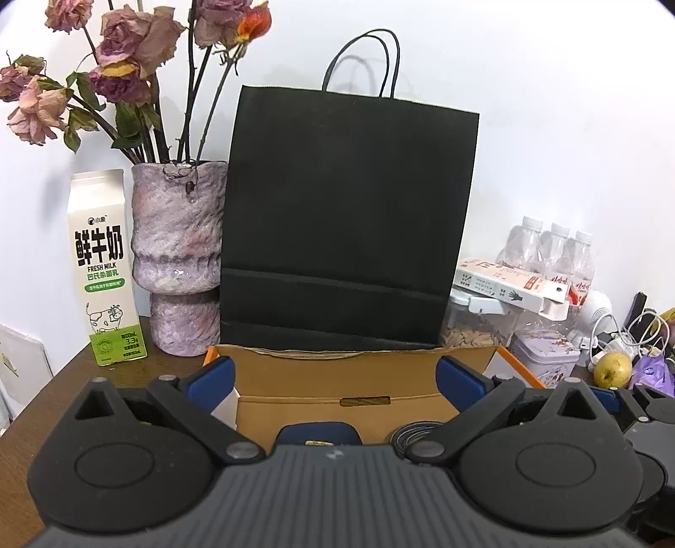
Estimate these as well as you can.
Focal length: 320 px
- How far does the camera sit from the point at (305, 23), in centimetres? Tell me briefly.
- I'd estimate 32.1 centimetres.
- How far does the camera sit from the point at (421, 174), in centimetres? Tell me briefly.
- 29.2 centimetres from the camera.
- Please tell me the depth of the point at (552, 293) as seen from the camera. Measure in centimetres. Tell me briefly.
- The depth is 30.6 centimetres.
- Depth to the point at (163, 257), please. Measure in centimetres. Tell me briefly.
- Close to 30.1 centimetres.
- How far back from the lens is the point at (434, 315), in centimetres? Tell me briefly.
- Its depth is about 34.0 centimetres.
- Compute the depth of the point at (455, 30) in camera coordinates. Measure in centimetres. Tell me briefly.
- Approximately 32.0 centimetres.
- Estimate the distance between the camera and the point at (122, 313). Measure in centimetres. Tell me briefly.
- It's about 31.0 centimetres away.
